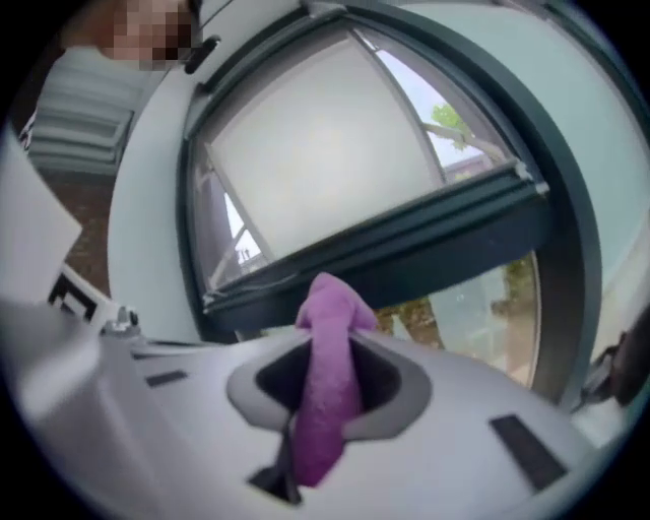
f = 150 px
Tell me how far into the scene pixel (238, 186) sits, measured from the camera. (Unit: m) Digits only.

0.625

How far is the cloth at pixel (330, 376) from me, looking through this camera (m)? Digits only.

0.061

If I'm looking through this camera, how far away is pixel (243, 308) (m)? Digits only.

0.333

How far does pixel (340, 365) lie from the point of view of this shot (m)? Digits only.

0.065

